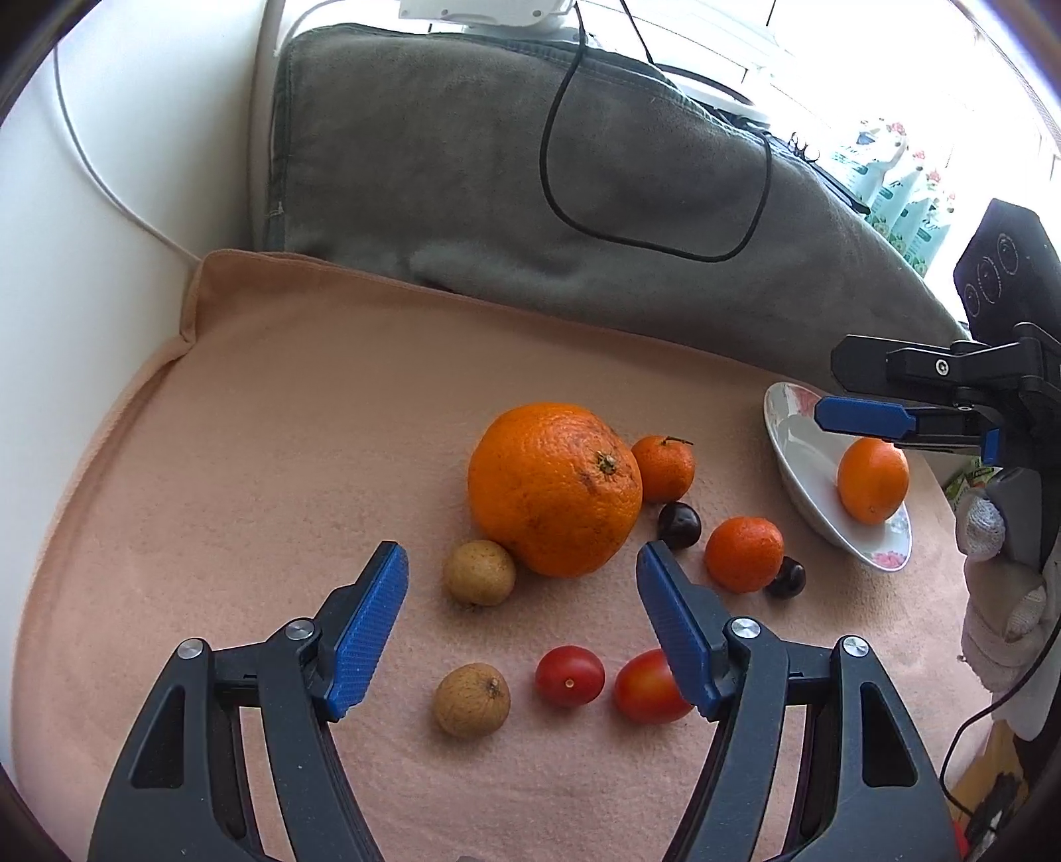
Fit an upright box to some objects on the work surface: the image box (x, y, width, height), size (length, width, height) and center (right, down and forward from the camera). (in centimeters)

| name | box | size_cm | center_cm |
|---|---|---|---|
| red tomato | [535, 645, 70, 63] | [2.3, 2.2, 1.7] | [1.3, 8.9, 12.7] |
| large orange fruit | [468, 403, 174, 175] | [6.5, 5.2, 5.0] | [0.7, 2.7, 16.0] |

